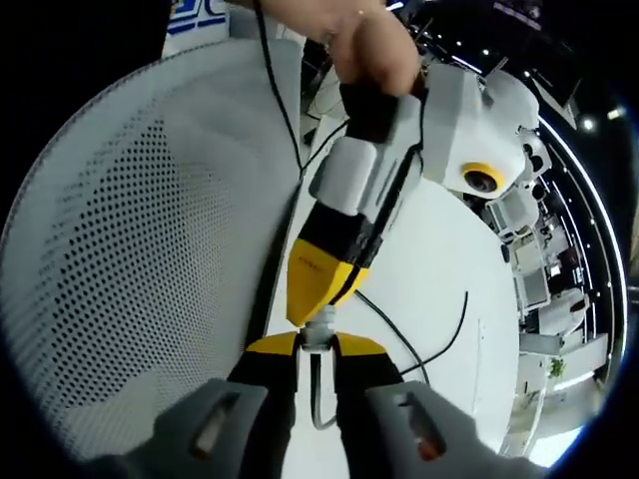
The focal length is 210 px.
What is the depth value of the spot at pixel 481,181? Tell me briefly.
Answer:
It's roughly 9.6 centimetres from the lens.
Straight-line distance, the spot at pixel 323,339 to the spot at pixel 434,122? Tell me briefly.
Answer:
It comes to 12.9 centimetres.
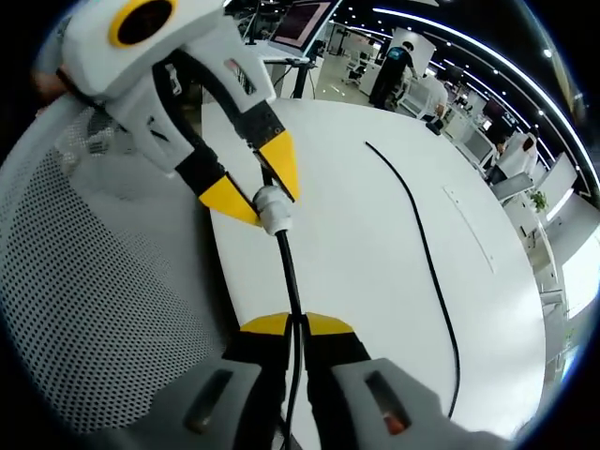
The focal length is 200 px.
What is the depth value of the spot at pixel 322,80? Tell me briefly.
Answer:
It's roughly 342.8 centimetres from the lens.
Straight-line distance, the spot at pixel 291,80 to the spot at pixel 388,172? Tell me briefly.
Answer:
It comes to 184.6 centimetres.
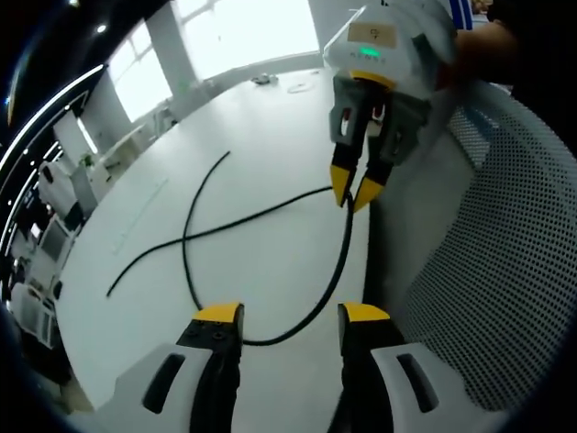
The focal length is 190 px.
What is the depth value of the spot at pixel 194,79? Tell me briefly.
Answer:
It's roughly 200.8 centimetres from the lens.
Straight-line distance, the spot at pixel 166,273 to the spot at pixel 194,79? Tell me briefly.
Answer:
It comes to 289.4 centimetres.
